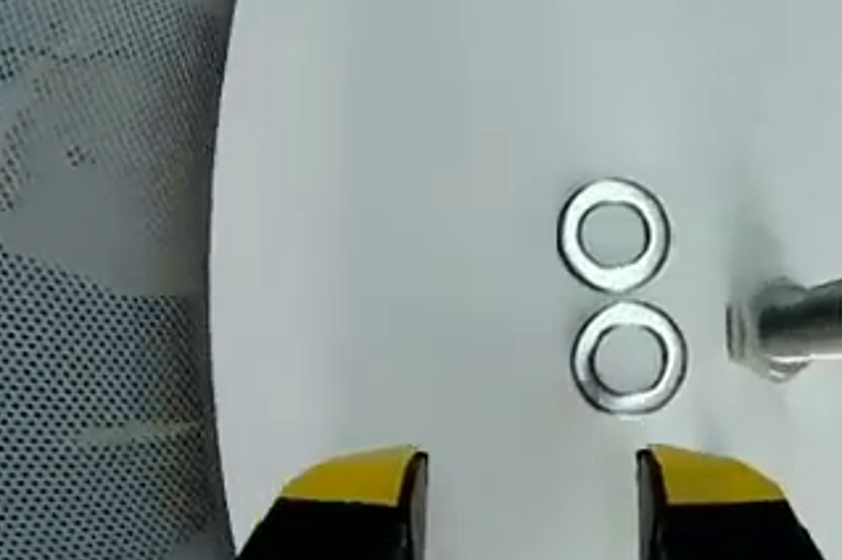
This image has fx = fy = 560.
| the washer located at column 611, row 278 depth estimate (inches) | 6.9 |
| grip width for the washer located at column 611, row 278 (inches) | 1.4 |
